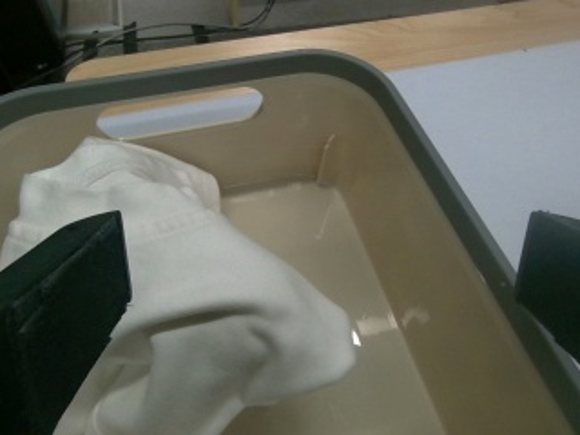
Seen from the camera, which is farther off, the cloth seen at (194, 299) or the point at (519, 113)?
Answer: The point at (519, 113), it's more distant.
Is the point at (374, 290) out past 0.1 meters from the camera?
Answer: Yes
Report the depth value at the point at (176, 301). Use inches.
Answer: 5 inches from the camera.
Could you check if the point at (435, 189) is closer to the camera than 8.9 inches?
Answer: Yes
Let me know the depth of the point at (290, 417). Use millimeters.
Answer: Around 190 millimeters.
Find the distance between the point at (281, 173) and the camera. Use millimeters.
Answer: Roughly 252 millimeters from the viewpoint.
